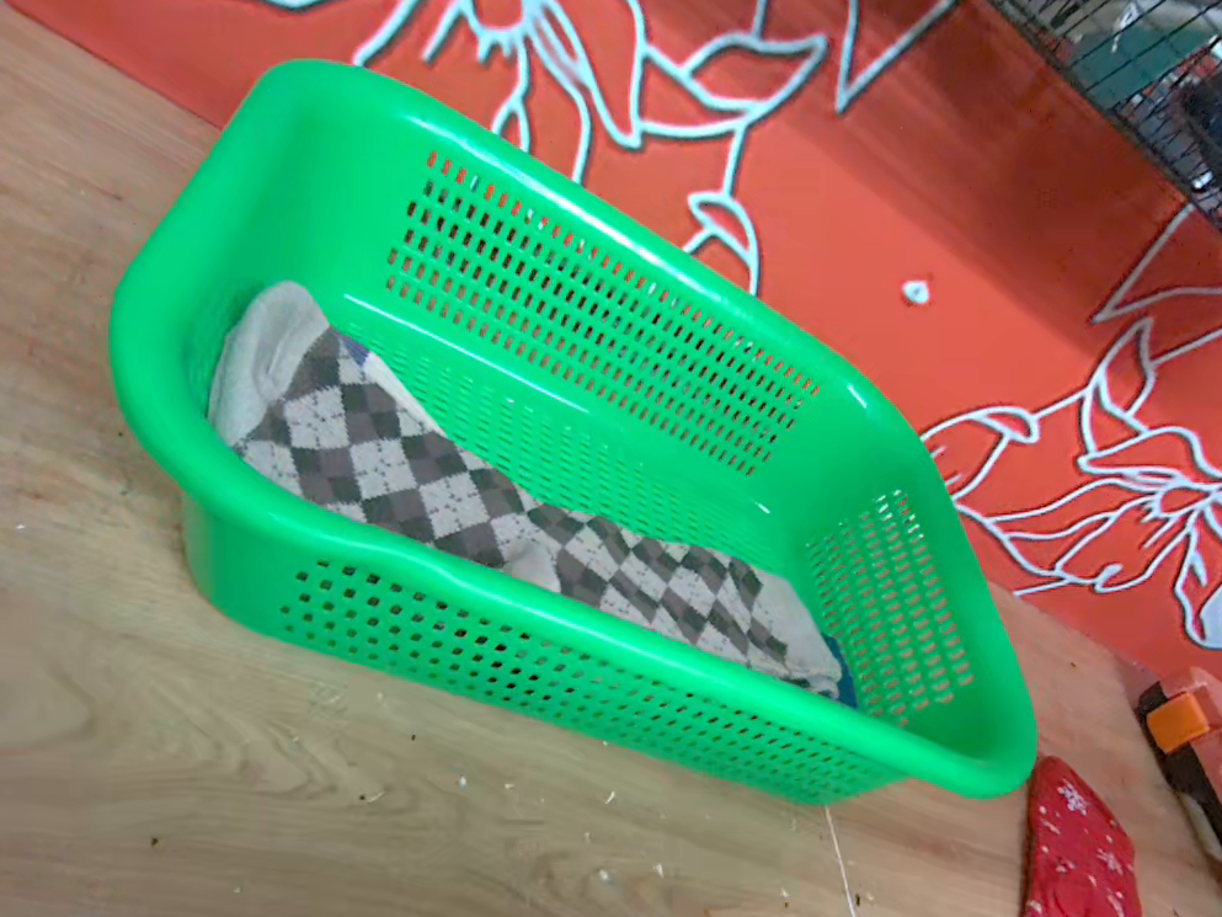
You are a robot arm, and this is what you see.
Query: Measure the width of the green basket at pixel (577, 348) from the image.
Result: 34.9 cm
Query: How far away from the viewer does the green basket at pixel (577, 348) sit?
Result: 44.9 cm
